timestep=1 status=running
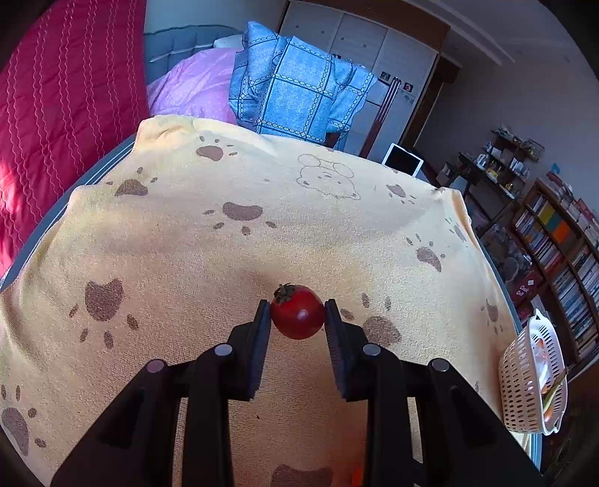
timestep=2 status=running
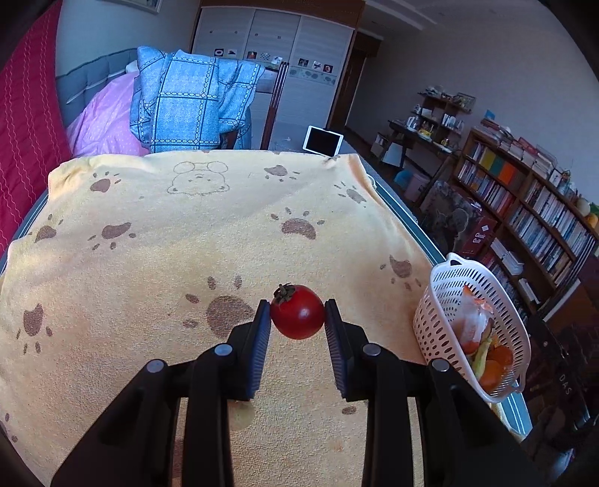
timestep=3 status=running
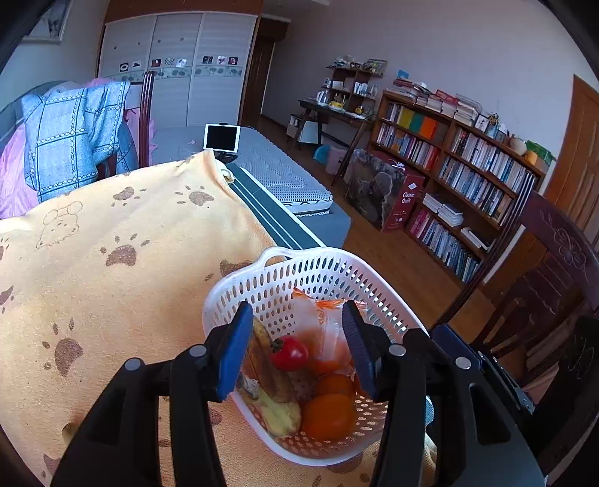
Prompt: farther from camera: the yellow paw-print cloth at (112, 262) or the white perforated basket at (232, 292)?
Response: The yellow paw-print cloth.

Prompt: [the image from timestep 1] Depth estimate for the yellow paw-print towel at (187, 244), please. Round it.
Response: About 7 inches.

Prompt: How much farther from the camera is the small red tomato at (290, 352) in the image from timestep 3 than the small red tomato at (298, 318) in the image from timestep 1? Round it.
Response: 2 inches.

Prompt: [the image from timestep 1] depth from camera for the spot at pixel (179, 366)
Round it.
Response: About 3 inches.

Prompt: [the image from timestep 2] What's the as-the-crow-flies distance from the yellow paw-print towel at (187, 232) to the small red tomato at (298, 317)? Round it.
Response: About 8 inches.

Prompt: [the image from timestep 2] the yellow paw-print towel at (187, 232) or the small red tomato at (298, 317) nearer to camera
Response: The small red tomato.

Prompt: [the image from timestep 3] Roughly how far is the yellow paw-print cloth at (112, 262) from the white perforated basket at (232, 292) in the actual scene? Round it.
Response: About 7 inches.

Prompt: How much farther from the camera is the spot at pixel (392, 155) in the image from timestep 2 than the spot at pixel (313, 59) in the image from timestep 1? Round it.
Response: 99 inches.

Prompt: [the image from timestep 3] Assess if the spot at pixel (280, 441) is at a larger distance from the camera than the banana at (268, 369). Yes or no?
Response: No.

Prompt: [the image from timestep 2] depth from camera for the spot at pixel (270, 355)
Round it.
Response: About 7 inches.

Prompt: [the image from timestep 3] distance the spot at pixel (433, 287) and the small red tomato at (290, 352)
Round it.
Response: About 64 inches.

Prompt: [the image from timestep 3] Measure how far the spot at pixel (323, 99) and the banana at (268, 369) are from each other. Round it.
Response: About 110 inches.

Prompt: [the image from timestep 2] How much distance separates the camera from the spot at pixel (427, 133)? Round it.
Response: About 82 inches.

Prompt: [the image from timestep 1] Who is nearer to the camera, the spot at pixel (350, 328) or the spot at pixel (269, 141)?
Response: The spot at pixel (350, 328).

